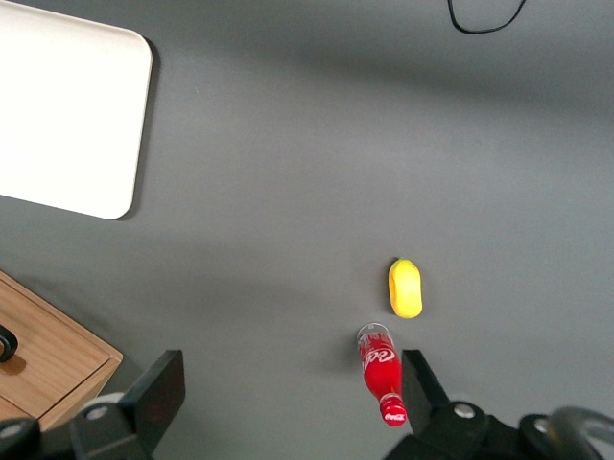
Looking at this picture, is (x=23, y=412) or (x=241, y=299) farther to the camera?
(x=241, y=299)

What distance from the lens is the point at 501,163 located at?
527 millimetres

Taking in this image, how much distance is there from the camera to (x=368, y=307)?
567mm

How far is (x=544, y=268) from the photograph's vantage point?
21.74 inches

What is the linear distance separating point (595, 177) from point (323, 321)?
0.45 m

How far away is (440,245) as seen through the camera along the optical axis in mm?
549

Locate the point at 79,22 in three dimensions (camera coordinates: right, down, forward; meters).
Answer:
(-0.319, -0.286, 0.502)

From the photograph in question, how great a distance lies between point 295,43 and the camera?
50.4cm

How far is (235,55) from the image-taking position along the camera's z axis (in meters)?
0.51

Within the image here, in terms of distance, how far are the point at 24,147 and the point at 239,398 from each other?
0.50 m

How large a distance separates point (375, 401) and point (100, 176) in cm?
54.7

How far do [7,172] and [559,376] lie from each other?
901mm

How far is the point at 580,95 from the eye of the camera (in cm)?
51.0

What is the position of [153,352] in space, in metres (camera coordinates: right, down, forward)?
(-0.252, 0.195, 0.587)

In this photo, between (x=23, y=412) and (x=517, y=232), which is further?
(x=517, y=232)

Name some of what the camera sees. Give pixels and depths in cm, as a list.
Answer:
- wooden two-drawer cabinet (48, 355): 50.2 cm

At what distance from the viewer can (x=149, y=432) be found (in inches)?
4.40

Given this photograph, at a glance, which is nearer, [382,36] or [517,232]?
[382,36]
